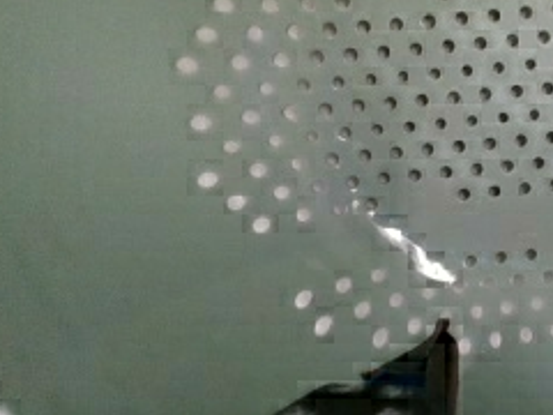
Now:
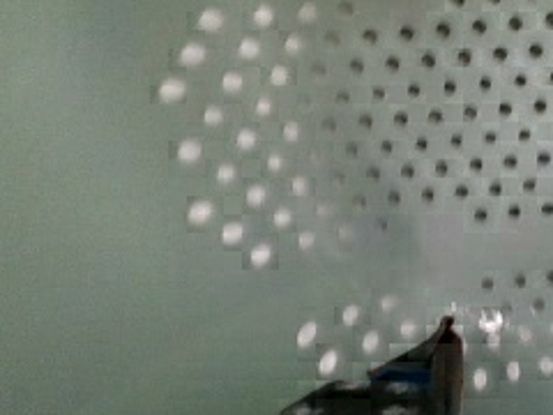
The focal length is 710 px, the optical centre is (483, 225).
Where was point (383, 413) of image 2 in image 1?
on the gripper
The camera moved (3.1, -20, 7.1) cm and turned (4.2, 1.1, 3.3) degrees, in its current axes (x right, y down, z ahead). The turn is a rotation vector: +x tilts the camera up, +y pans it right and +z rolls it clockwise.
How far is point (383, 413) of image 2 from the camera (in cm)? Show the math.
Match in image 1: it moves with the camera, so can't triangulate
Depth: about 11.5 cm
